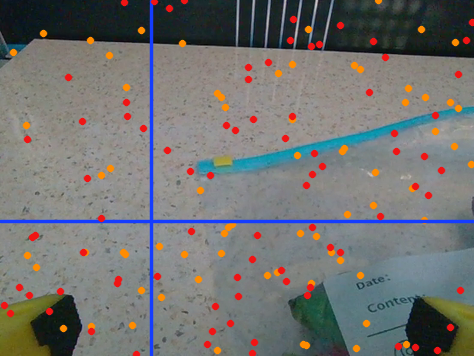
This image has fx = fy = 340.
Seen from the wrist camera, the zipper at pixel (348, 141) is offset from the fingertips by 9.0 cm right.
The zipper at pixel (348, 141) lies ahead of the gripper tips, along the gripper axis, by 20.6 cm.
